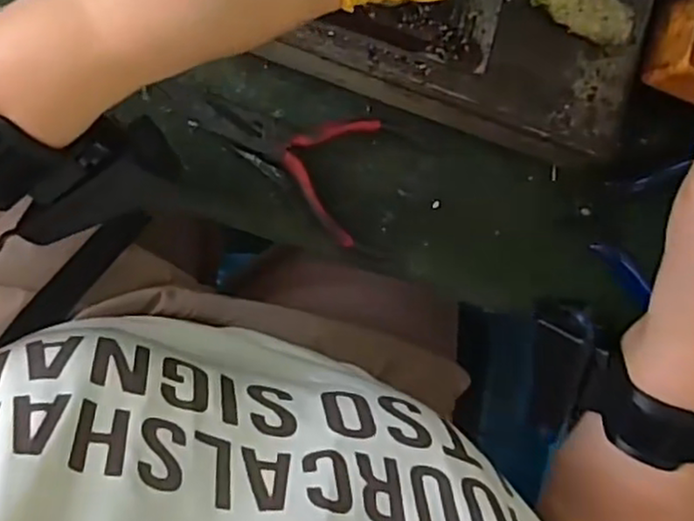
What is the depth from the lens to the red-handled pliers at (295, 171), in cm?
36.2
